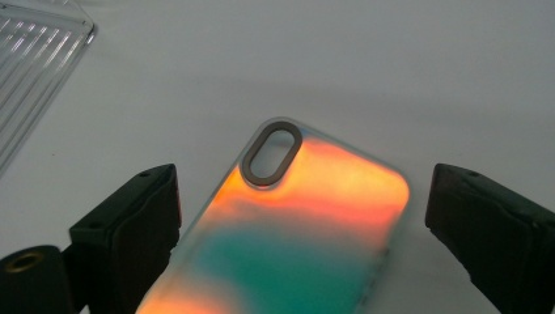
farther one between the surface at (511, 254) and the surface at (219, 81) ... The surface at (219, 81).
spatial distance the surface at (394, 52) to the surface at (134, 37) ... 0.162 m.
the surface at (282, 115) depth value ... 0.151 m.
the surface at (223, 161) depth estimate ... 0.145 m.
